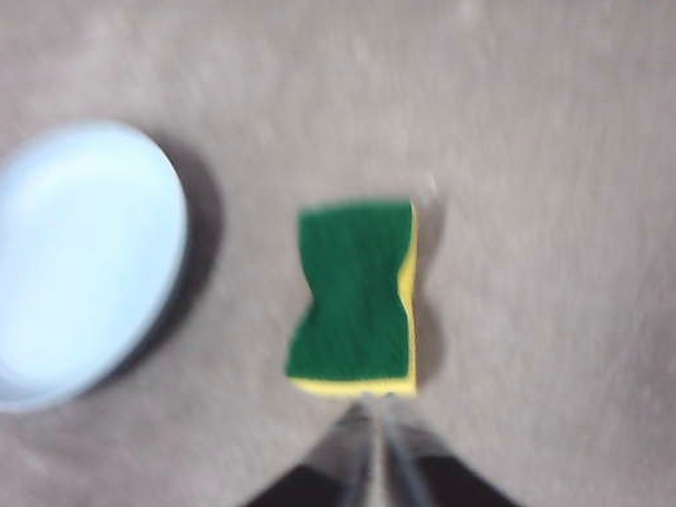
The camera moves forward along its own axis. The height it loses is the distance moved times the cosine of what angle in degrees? 32
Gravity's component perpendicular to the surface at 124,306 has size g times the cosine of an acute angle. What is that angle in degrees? 4
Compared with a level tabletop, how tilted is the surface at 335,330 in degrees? 10
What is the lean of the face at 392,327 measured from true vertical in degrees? 77
